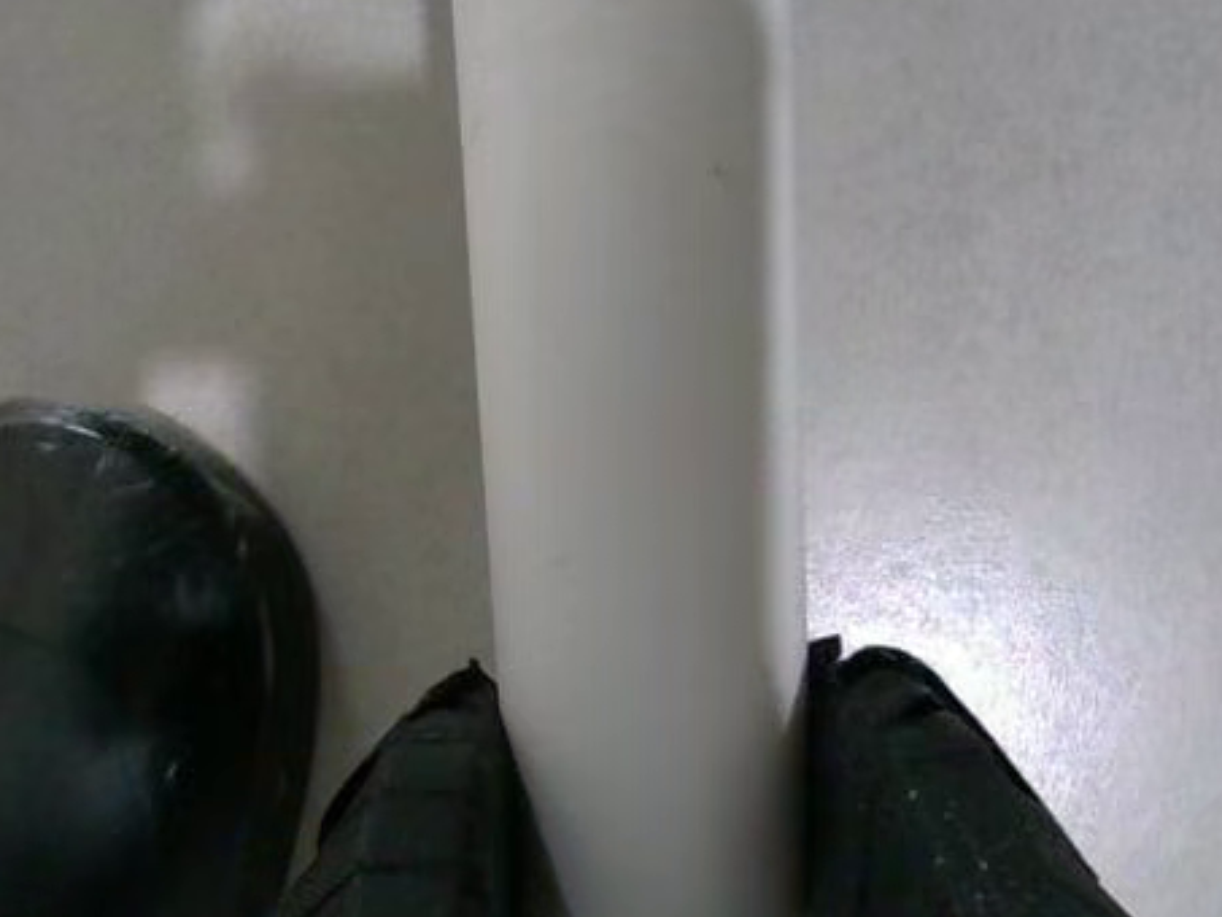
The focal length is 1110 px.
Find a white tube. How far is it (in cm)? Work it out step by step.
Location: (629, 435)
Opposite edges: (484, 476), (797, 463)
Size in pixels = √((797 − 484)² + (476 − 463)²) = 313 px
True size ≈ 2.3 cm
Distance = focal length × true size / size in pixels = 1110 × 2.3 / 313 = 8.2 cm
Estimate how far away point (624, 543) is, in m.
0.079
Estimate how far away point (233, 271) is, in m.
0.148
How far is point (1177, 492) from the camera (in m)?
0.142
